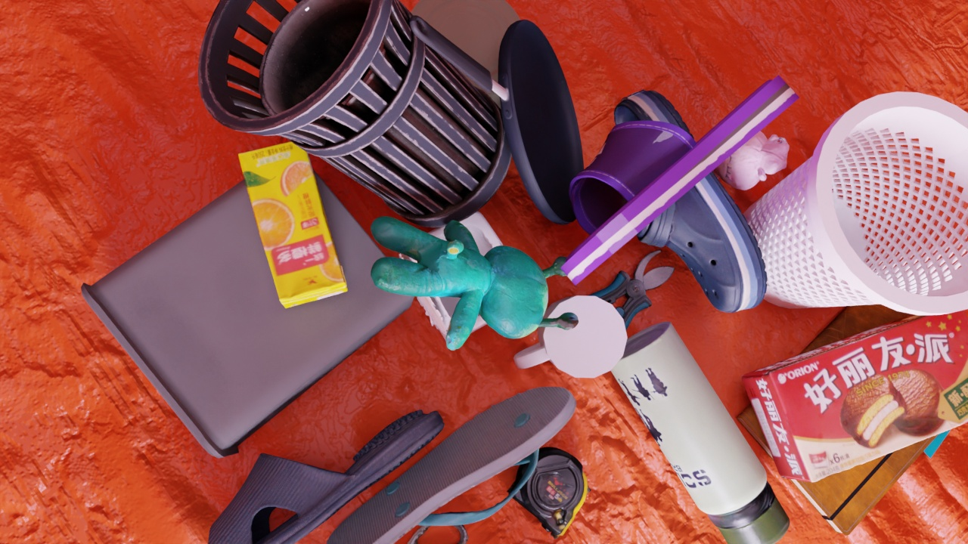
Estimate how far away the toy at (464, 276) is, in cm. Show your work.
Edge pixels: (374, 264), (563, 274)
Physical size ≈ 15.9 cm
Size in the image = √((563 − 374)² + (274 − 264)²) = 189 px
Focal length ≈ 690 px
Distance from the camera = focal length × physical size ÷ size in the image = 690 × 15.9 ÷ 189 = 58.0 cm
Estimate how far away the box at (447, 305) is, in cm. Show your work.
Edge pixels: (439, 227), (480, 328)
Physical size ≈ 10.3 cm
Size in the image = √((480 − 439)² + (328 − 227)²) = 109 px
Distance from the camera = focal length × physical size ÷ size in the image = 690 × 10.3 ÷ 109 = 65.2 cm
